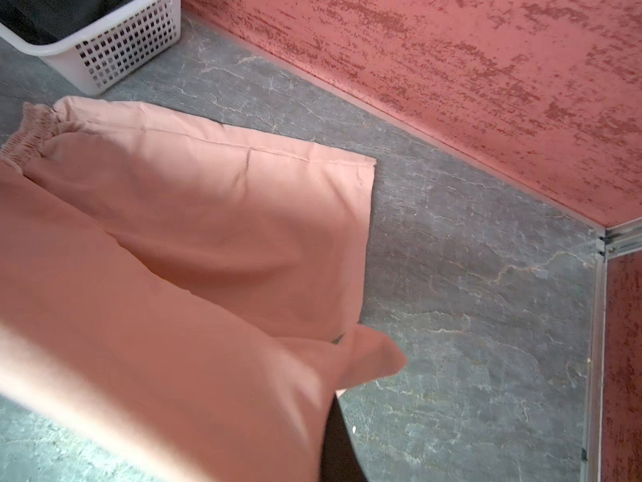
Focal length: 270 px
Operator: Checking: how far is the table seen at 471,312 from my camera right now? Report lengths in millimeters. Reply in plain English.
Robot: The table seen at 471,312 appears at a camera distance of 397 millimetres.
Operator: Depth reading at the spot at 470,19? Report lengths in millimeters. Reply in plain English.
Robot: From the lens, the spot at 470,19 is about 354 millimetres away.
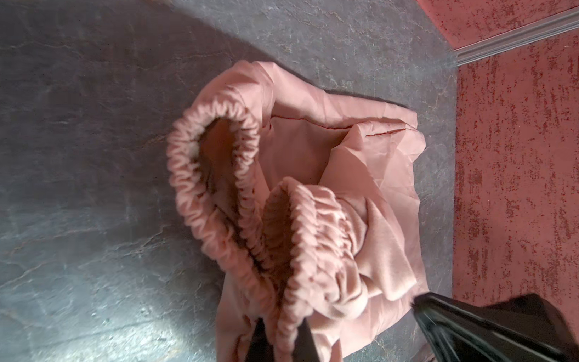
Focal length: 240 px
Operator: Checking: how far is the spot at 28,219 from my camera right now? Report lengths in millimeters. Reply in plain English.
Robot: The spot at 28,219 appears at a camera distance of 138 millimetres.
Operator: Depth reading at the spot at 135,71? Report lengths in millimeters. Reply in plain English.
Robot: From the lens, the spot at 135,71 is about 175 millimetres away.
